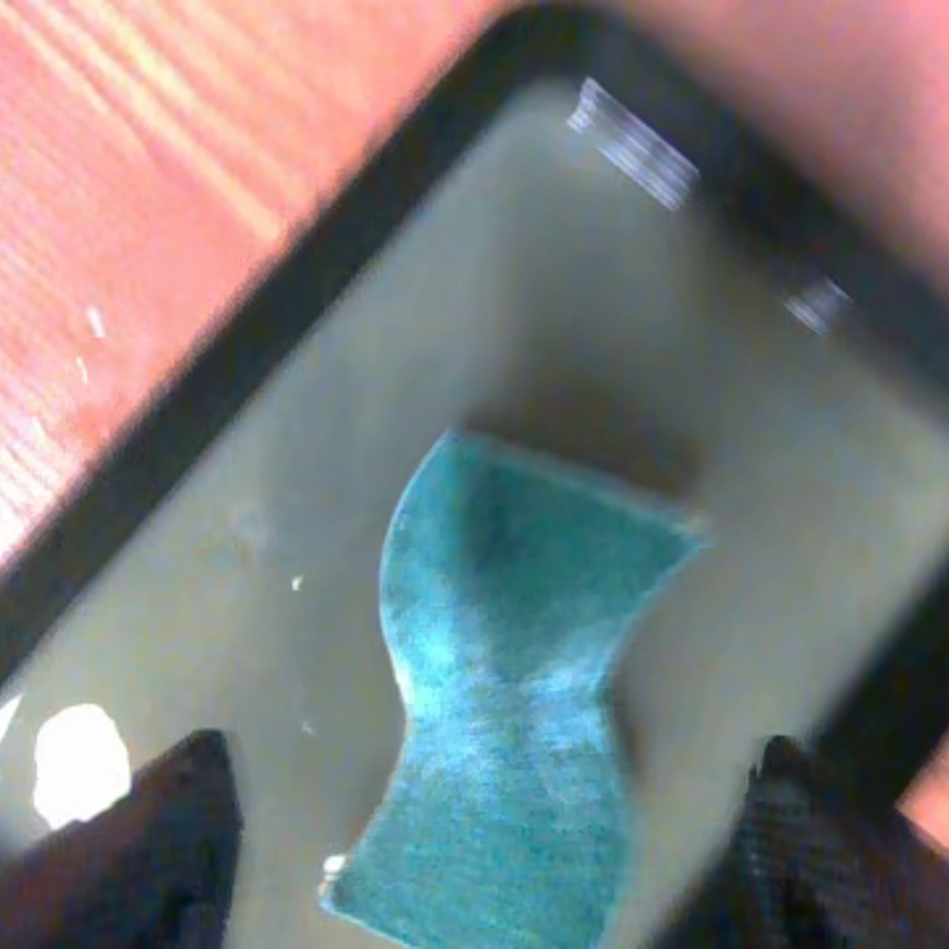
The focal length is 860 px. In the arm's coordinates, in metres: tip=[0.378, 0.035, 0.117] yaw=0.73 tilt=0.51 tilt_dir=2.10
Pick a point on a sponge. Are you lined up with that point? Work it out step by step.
Sponge: at (531, 554)
Where the gripper would land: (439, 643)
Error right in the image ≈ 0.020 m
Error up in the image ≈ 0.021 m
Image right, in the arm's axes = (cos(yaw), sin(yaw)) = (cos(0.73), sin(0.73)) = (0.745, 0.667)
Image up, in the arm's axes = (-sin(yaw), cos(yaw)) = (-0.667, 0.745)
Move = error right × image right + error up × image up = 0.020 × (0.745, 0.667) + 0.021 × (-0.667, 0.745) = (0.001, 0.029) m
New position = tip + move = (0.378, 0.035) + (0.001, 0.029) = (0.379, 0.064) m
Length of the move = √(0.001² + 0.029²) = 0.029 m
Lined up (within 0.02 m)? 0.029 ≥ 0.02, so no
